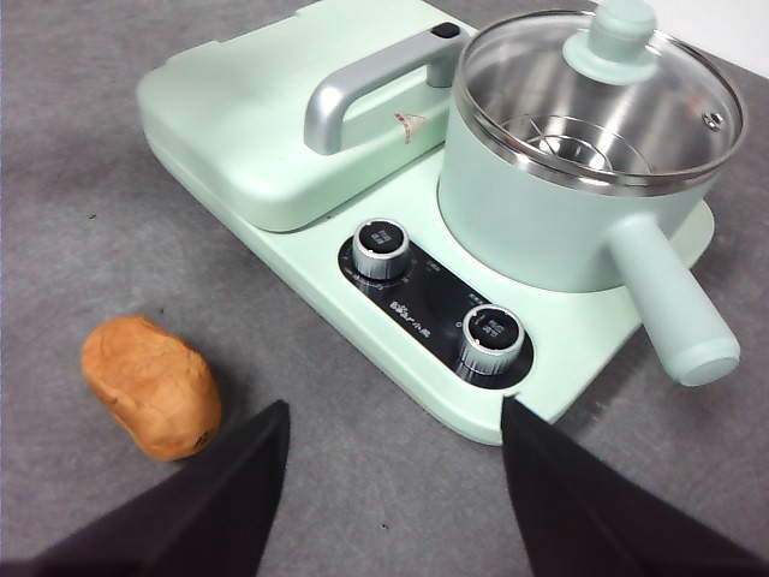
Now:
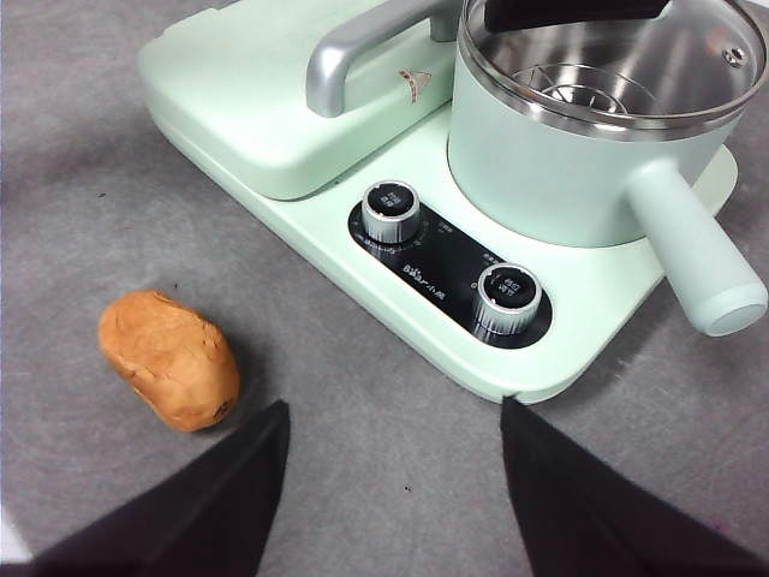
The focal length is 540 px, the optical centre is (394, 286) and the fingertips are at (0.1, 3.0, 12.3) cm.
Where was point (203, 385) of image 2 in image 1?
[184, 414]
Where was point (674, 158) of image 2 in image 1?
[654, 213]
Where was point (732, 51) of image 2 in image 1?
[711, 115]
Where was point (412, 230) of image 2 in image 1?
[401, 267]
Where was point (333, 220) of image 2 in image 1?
[323, 254]
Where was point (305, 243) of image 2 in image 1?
[294, 275]
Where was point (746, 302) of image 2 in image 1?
[719, 355]
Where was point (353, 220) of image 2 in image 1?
[343, 255]
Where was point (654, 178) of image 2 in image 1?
[634, 231]
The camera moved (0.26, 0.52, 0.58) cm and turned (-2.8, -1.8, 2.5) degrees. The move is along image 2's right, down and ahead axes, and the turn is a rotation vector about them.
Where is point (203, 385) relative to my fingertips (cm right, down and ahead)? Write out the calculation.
Match in image 1: (184, 414)
Lens distortion: small
With the camera's turn undone = (184, 414) rotated by (2.8, 1.8, -2.5) degrees = (210, 394)
Parallax in y = 394 - 385 = 9 px, too small to triangulate
Estimated depth ~ 27.7 cm
Right of the camera = (x - centre x) * depth / focal length = (203 - 394) * 27.7 / 540 = -9.8 cm
Down from the camera = (y - centre y) * depth / focal length = (385 - 286) * 27.7 / 540 = 5.1 cm
Offset = (right, down, depth) - fingertips = (-9.8, 5.1, 27.7) - (0.1, 3.0, 12.3) = (-9.9, 2.1, 15.4) cm
Is that point where the fingertips would close? no
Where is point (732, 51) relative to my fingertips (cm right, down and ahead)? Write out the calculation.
Match in image 1: (711, 115)
Lens distortion: small
With the camera's turn undone = (711, 115) rotated by (2.8, 1.8, -2.5) degrees = (731, 67)
Parallax in y = 67 - 51 = 16 px
Pixels from centre = 67 - 286 = -219 px
Depth = (focal length * move down - pixels from centre * move ahead) / parallax = (540 * 0.52 - (-219) * 0.58) / 16 = (280.8 - (-127.02)) / 16 = 407.82 / 16 = 25.5 cm
Right of the camera = (x - centre x) * depth / focal length = (732 - 394) * 25.5 / 540 = 16.0 cm
Down from the camera = (y - centre y) * depth / focal length = (51 - 286) * 25.5 / 540 = -11.1 cm
Offset = (right, down, depth) - fingertips = (16.0, -11.1, 25.5) - (0.1, 3.0, 12.3) = (15.9, -14.1, 13.2) cm
Is that point where the fingertips would close? no
